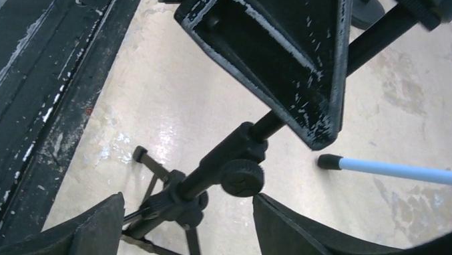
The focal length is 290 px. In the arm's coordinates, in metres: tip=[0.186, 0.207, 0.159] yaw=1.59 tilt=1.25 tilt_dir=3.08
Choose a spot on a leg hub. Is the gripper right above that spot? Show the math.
Leg hub: pixel (191, 197)
Going straight down, the gripper lands at: (170, 221)
Offset right in the image ≈ 0.010 m
Offset up in the image ≈ 0.012 m
Image right, in the arm's axes = (cos(yaw), sin(yaw)) = (cos(1.59), sin(1.59)) = (-0.019, 1.000)
Image up, in the arm's axes = (-sin(yaw), cos(yaw)) = (-1.000, -0.019)
Move = offset right × image right + offset up × image up = 0.010 × (-0.019, 1.000) + 0.012 × (-1.000, -0.019) = (-0.012, 0.010) m
New position = tip + move = (0.186, 0.207) + (-0.012, 0.010) = (0.174, 0.217) m
Length of the move = √((-0.012)² + 0.010²) = 0.016 m
Lined up (within 0.02 m)? 0.016 < 0.02, so yes
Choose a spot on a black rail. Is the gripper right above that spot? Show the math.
Black rail: pixel (38, 99)
Going straight down, the gripper lands at: (170, 221)
Offset right in the image ≈ -0.131 m
Offset up in the image ≈ 0.143 m
Image right, in the arm's axes = (cos(yaw), sin(yaw)) = (cos(1.59), sin(1.59)) = (-0.019, 1.000)
Image up, in the arm's axes = (-sin(yaw), cos(yaw)) = (-1.000, -0.019)
Move = offset right × image right + offset up × image up = -0.131 × (-0.019, 1.000) + 0.143 × (-1.000, -0.019) = (-0.141, -0.134) m
New position = tip + move = (0.186, 0.207) + (-0.141, -0.134) = (0.045, 0.073) m
Length of the move = √((-0.141)² + (-0.134)²) = 0.195 m
Lined up (within 0.02 m)? 0.195 ≥ 0.02, so no
